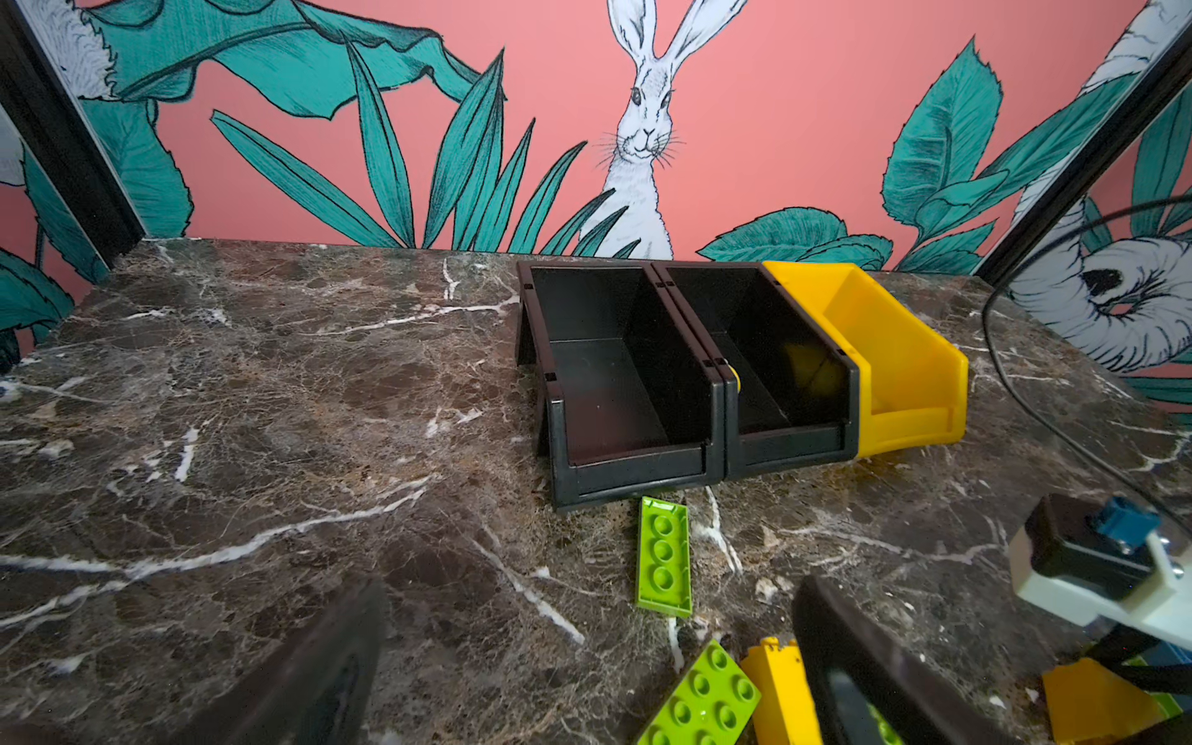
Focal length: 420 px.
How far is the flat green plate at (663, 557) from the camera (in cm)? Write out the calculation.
True size ~ 3.3 cm
Opposite edges: (638, 557), (689, 557)
Size in the image = 689 - 638 = 51 px
Distance = focal length * true size / size in the image = 420 * 3.3 / 51 = 27.2 cm
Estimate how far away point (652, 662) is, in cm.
23.2
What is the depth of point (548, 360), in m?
0.27
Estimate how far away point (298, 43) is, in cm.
36.9
